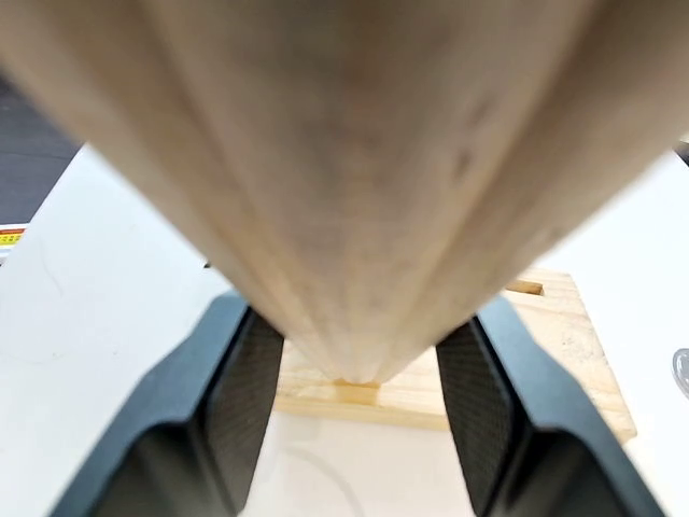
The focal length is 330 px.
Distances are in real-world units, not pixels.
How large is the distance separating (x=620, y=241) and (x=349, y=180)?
0.35 meters

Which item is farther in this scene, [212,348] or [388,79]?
[212,348]

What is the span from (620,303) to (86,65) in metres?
0.33

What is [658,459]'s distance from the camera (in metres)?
0.19

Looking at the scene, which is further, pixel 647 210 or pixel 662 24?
pixel 647 210

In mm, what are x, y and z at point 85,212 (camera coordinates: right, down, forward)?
(-201, -45, 247)

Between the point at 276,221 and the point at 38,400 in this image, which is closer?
the point at 276,221

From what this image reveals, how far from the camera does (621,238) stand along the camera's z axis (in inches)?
11.66

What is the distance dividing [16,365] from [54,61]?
9.08 inches

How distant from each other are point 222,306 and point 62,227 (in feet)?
0.81

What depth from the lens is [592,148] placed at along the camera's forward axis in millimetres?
40

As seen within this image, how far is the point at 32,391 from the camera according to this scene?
0.18m

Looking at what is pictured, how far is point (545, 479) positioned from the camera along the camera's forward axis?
0.06m

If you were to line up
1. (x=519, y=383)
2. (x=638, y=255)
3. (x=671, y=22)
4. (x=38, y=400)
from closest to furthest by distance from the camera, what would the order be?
(x=671, y=22) < (x=519, y=383) < (x=38, y=400) < (x=638, y=255)

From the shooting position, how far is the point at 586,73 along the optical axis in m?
0.04

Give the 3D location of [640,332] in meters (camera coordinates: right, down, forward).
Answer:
(0.215, 0.045, 0.243)

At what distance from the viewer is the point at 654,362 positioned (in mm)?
230

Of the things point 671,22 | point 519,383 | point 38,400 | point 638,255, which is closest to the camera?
point 671,22

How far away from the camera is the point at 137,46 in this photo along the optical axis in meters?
0.04

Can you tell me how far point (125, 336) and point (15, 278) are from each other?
90mm

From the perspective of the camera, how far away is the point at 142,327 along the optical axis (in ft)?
0.67

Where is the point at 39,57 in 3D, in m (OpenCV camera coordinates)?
(-0.035, -0.024, 0.036)

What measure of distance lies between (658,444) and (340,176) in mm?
274
